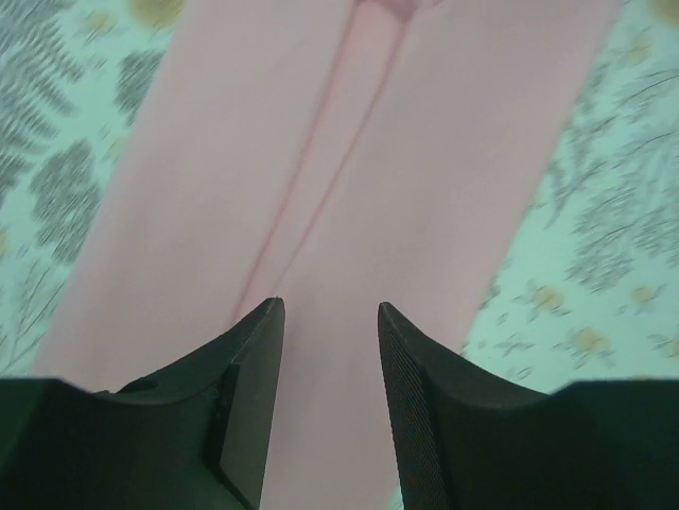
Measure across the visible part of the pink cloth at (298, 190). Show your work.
Actual size ≈ 23.5 cm
Opposite edges: (138, 118), (490, 278)
Apparent size = √((490 - 138)² + (278 - 118)²) = 387 px
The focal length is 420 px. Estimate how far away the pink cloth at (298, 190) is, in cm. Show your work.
Depth = focal length × actual size / apparent size = 420 × 23.5 / 387 = 25.5 cm
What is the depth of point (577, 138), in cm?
24.5
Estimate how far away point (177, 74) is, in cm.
25.3
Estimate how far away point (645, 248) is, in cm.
24.5
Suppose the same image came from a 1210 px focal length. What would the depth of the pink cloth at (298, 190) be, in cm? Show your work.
Depth = focal length × actual size / apparent size = 1210 × 23.5 / 387 = 73.5 cm
